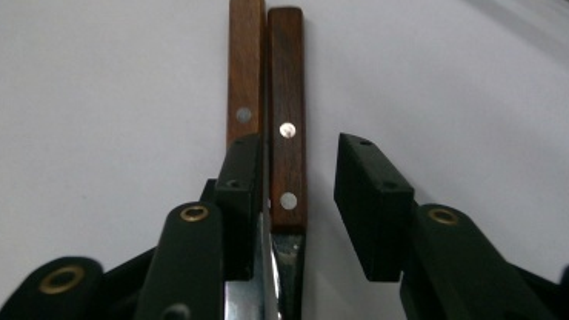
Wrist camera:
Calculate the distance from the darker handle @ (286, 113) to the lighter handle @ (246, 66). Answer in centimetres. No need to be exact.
3 cm.
